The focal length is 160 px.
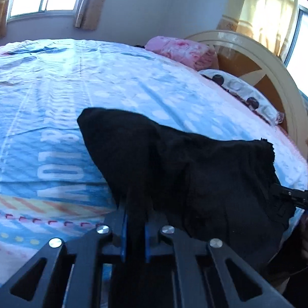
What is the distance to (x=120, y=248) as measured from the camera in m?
0.065

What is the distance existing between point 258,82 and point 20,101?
1.401 metres

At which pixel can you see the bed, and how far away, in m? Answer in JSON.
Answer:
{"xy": [13, 114], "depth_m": 0.153}

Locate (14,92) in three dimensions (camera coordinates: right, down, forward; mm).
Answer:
(-258, -124, 187)

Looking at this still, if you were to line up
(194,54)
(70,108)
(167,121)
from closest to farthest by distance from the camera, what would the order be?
(70,108)
(167,121)
(194,54)

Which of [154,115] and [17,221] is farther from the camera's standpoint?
[154,115]

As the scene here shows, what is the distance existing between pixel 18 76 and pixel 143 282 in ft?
1.455

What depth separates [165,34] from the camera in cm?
175.7

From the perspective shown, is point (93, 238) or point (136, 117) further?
point (136, 117)

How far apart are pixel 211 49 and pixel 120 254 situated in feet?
5.088

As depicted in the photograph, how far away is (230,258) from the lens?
2.11 inches

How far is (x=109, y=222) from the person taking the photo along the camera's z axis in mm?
83

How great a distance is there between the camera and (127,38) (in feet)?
5.821

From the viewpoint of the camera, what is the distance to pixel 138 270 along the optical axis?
8.4 centimetres

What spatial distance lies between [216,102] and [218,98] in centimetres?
10.2

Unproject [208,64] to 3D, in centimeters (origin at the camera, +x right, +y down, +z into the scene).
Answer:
(52.6, -82.1, 121.0)

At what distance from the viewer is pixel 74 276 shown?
0.039m

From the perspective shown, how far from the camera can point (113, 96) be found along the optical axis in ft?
0.892
